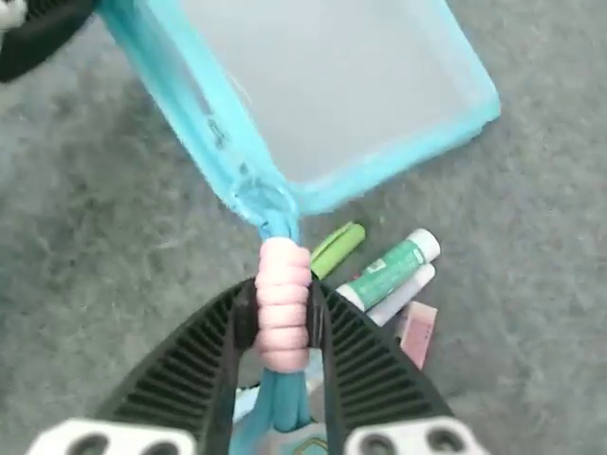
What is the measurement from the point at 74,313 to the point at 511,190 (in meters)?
0.28

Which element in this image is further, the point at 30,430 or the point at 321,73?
the point at 321,73

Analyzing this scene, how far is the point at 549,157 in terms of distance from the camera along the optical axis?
0.974 ft

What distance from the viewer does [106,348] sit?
22.7 centimetres

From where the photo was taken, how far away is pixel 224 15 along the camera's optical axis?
0.26 meters

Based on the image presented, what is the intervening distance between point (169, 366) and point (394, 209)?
0.650ft

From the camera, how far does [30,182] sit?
235 millimetres

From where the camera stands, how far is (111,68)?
0.827 feet

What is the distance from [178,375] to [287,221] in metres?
0.07

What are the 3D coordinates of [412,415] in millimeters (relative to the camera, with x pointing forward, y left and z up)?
(84, -20, -37)

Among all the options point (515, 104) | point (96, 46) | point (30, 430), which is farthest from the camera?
point (515, 104)

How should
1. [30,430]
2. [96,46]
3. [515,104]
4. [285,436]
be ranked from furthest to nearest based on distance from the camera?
1. [515,104]
2. [96,46]
3. [30,430]
4. [285,436]

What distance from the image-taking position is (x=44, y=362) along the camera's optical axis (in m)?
0.22

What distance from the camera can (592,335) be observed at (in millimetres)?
277

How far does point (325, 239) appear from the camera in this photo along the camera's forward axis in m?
0.25

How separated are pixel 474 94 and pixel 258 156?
0.646ft

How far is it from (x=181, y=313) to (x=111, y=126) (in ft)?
0.38

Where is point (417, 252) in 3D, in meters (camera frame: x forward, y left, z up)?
(0.252, -0.062, -0.015)

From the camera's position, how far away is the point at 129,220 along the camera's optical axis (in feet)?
0.79

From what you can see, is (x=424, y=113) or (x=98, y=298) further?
(x=424, y=113)

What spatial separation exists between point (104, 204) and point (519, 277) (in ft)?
0.84

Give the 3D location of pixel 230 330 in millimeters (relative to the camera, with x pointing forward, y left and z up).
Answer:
(112, 21, -27)
